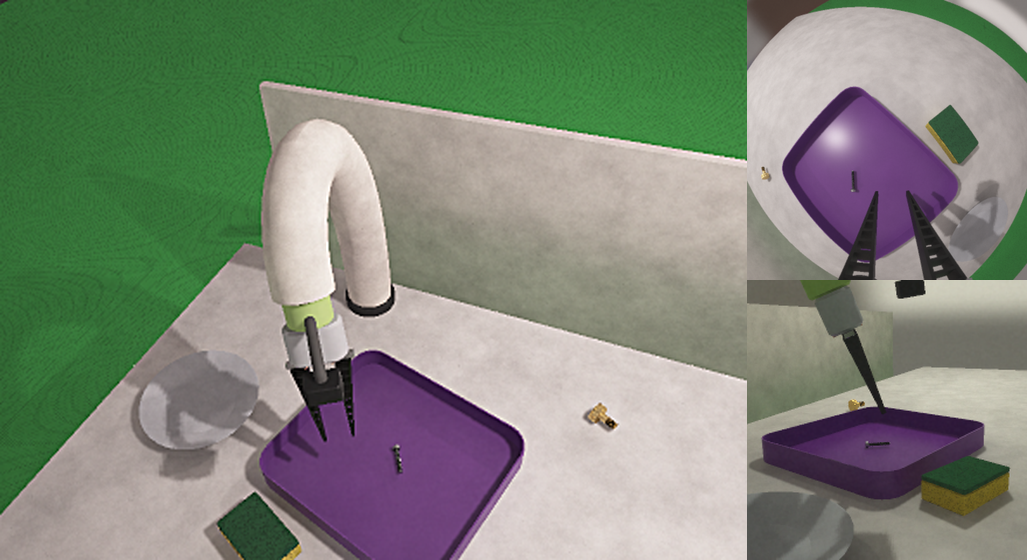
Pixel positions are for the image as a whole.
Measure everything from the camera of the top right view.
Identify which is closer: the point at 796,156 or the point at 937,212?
the point at 937,212

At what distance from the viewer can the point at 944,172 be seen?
8.80 inches

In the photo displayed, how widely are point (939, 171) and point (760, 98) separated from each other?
2.271 ft

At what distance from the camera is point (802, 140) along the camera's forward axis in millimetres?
232

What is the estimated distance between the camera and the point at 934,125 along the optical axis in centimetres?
21.1

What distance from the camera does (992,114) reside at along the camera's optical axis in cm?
23.8

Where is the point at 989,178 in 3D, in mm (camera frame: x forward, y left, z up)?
(214, -244, -93)

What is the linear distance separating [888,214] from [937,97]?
0.271 meters

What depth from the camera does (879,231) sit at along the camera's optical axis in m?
0.210

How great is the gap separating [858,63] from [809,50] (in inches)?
10.05

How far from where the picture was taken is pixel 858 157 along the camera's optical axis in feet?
0.784

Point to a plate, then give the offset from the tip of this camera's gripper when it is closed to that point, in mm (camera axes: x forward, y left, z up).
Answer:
[979, 229], offset (44, -224, -158)

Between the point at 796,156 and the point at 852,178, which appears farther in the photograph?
the point at 796,156

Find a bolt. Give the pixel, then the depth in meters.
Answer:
[852, 182], 0.224 meters

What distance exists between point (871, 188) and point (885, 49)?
35.9cm

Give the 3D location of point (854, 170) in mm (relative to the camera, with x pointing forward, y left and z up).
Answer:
(235, 64, -60)

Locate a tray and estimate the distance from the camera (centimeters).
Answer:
(875, 168), 23.4 centimeters

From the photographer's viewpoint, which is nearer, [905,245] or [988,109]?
[905,245]

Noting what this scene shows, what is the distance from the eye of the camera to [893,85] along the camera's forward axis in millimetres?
264

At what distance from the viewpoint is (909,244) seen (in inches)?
8.00

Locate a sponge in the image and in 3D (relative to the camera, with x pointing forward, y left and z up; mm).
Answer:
(952, 134), at (206, -122, 10)
